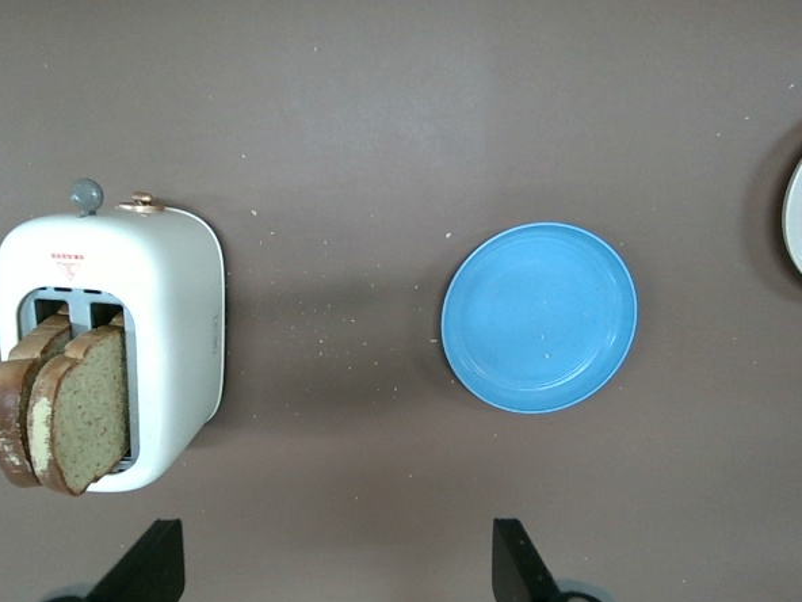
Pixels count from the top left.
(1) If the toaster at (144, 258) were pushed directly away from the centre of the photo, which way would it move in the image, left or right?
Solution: left
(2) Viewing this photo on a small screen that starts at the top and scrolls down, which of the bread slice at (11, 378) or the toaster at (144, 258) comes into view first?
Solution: the toaster
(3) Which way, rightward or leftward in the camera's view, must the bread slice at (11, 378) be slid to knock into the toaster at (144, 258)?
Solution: rightward
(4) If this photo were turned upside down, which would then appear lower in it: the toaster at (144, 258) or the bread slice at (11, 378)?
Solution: the toaster
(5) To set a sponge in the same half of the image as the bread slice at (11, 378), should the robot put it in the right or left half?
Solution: left
